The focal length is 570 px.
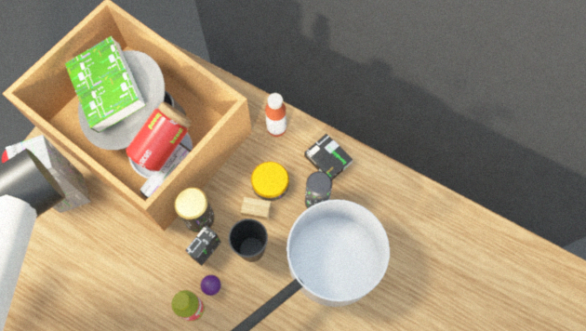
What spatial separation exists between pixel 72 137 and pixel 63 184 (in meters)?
0.213

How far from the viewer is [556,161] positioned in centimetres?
144.3

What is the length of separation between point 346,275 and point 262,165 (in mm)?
298

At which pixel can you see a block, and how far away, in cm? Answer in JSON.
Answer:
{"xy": [256, 208], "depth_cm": 123.0}

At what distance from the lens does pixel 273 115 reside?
1.219 m

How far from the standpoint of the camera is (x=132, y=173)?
50.56 inches

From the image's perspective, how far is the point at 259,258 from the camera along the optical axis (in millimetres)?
1198

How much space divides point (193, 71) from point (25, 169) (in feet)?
1.760

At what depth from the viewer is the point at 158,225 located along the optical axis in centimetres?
119.8

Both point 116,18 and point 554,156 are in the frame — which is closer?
point 116,18

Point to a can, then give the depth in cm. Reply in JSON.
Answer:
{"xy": [270, 180], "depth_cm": 124.5}

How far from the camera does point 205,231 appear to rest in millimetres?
1156

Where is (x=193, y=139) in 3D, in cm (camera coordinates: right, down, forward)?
(-22.9, -5.9, 131.3)

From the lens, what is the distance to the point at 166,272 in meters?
1.209

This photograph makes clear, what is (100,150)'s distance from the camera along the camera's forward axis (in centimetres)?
130.4

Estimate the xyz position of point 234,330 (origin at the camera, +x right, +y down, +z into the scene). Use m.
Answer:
(-0.105, 0.299, 1.032)

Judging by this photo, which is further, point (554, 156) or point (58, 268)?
point (554, 156)

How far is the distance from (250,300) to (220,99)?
1.430 ft
